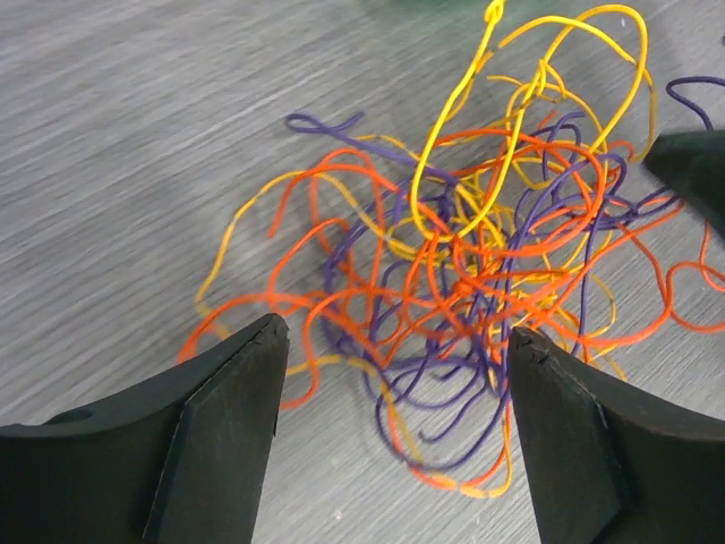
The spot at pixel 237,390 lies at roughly 10.6 centimeters from the camera.
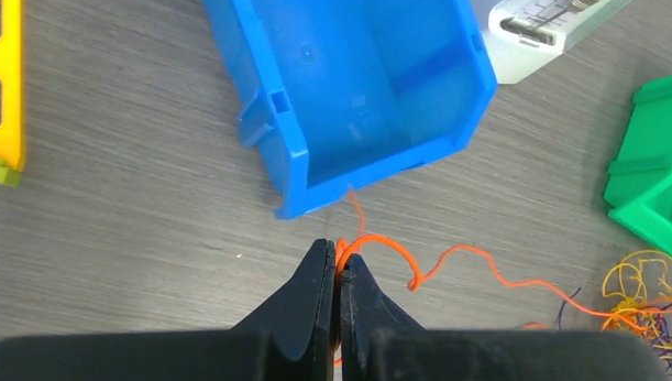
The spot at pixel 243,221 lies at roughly 35.8 centimeters from the camera.
